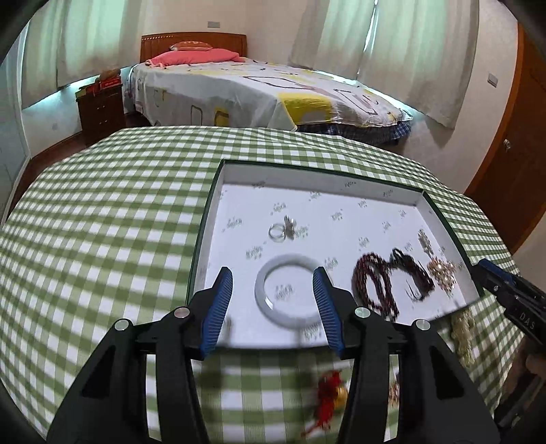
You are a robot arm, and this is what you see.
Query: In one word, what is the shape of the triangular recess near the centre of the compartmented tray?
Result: Circular
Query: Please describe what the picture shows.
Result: The picture shows a gripper above a patterned tabletop, where a compartmented tray holds several small ornaments and further ornaments lie beside it, with a bed and curtains in the background.
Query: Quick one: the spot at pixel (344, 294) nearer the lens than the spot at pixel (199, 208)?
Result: Yes
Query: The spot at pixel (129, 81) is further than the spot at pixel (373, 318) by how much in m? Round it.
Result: Approx. 1.24 m
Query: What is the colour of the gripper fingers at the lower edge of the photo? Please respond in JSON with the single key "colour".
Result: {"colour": "black"}
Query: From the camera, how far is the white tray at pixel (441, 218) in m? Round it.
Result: Approx. 0.25 m
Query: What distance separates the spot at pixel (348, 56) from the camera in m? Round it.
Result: Approx. 1.28 m
